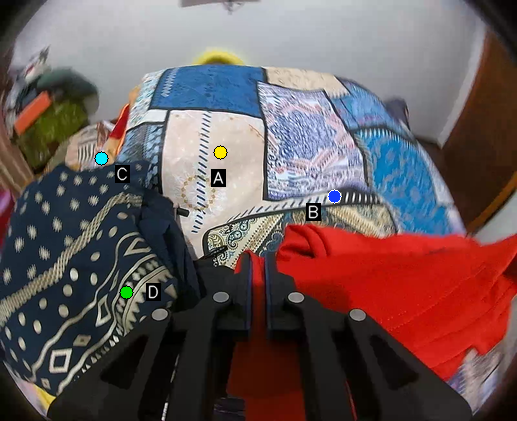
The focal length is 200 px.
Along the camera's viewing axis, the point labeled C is 26.1 cm out.
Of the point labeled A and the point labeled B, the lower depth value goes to the point labeled B.
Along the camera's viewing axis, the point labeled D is 8.5 cm out.
